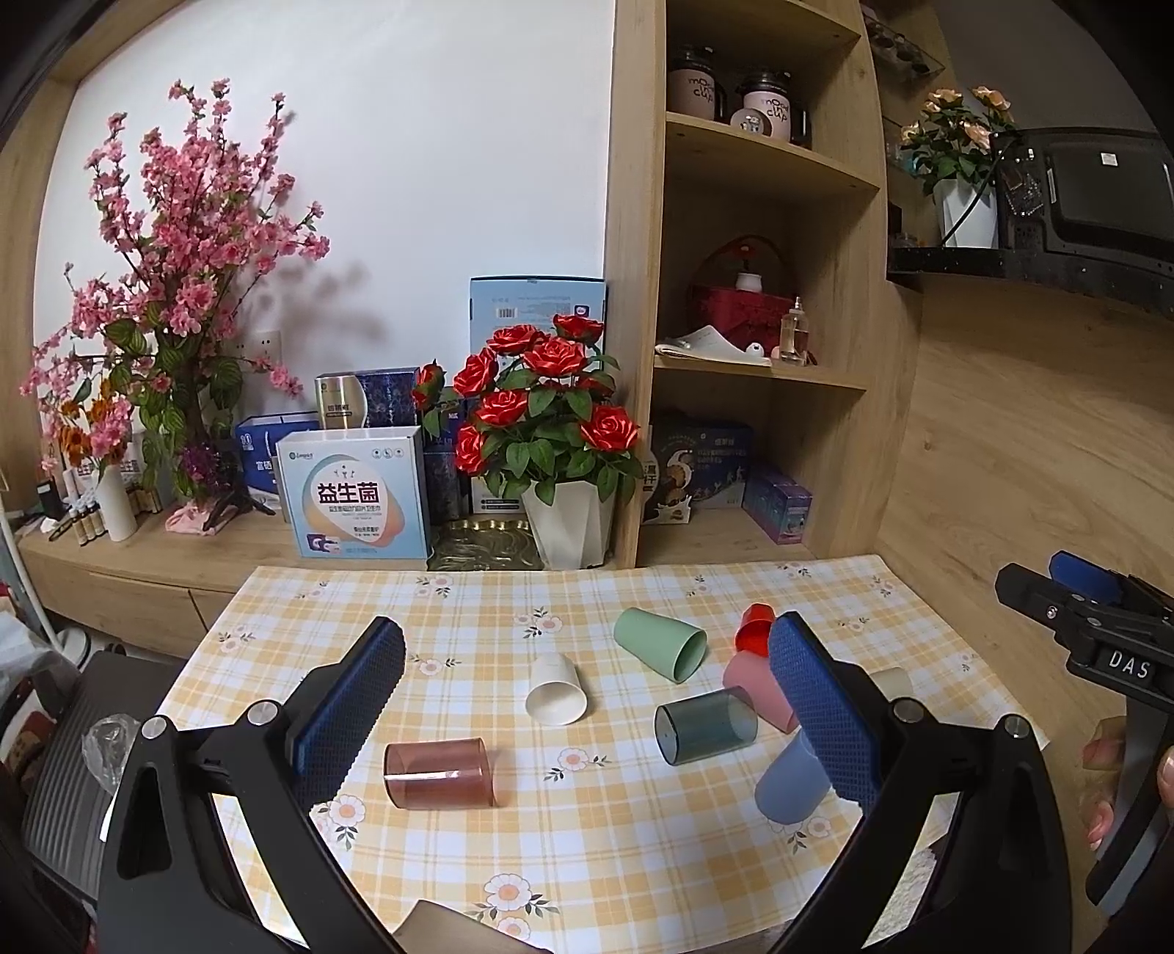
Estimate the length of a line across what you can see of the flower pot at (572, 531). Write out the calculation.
Real span ≈ 13.1 cm
Opposite edges: (532, 529), (611, 521)
Span in pixels = √((611 − 532)² + (529 − 521)²) = 79 px
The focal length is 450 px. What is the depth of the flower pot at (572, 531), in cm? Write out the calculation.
Distance from the camera = focal length × real span / span in pixels = 450 × 13.1 / 79 = 74.6 cm
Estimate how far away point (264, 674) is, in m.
0.445
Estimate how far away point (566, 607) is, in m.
0.649
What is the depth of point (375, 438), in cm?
70.0
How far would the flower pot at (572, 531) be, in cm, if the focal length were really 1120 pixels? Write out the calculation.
Distance from the camera = focal length × real span / span in pixels = 1120 × 13.1 / 79 = 185.7 cm
